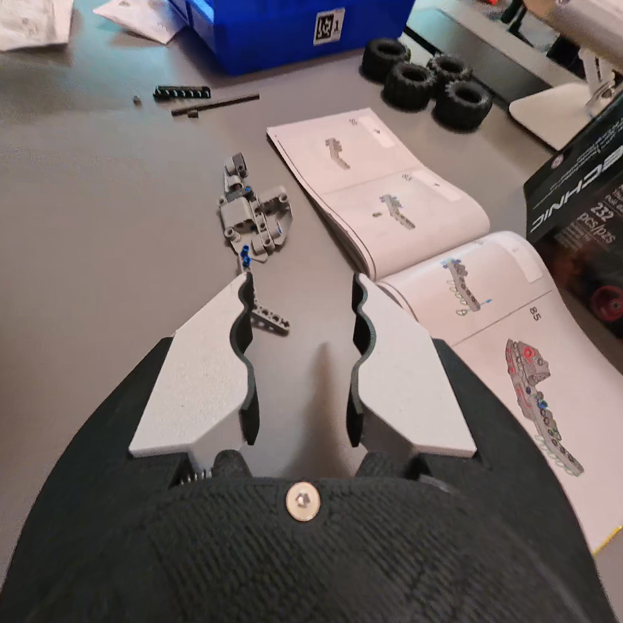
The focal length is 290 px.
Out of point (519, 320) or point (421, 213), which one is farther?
point (421, 213)

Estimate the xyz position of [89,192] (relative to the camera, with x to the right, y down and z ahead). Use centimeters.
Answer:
(-18.3, -9.8, 22.7)

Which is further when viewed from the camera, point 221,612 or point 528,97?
point 528,97

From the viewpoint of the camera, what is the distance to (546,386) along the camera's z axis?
0.202 m

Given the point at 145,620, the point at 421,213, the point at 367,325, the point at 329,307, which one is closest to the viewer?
the point at 145,620

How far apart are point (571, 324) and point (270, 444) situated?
0.235 metres

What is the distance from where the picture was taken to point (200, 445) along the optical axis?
0.063 metres

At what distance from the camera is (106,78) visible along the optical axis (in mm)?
291

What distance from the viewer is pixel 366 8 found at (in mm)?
335

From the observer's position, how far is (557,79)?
39.8cm

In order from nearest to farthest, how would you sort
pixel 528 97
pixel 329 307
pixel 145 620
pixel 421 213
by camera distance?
pixel 145 620 → pixel 329 307 → pixel 421 213 → pixel 528 97

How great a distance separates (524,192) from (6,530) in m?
0.445

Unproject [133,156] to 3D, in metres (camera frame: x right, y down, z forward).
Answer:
(-0.161, -0.141, 0.249)

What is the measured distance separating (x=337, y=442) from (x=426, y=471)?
0.120 metres

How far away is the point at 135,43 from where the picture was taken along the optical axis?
325mm

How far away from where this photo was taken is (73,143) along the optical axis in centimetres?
24.7

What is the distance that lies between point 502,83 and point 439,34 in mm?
136

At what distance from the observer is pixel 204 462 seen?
0.217 ft

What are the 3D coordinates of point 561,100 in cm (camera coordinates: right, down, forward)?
(31.7, -26.9, 36.5)

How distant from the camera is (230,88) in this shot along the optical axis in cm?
30.8

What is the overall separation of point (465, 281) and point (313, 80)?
11.93 inches

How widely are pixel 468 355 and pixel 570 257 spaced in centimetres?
12.1

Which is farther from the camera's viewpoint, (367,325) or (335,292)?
(335,292)
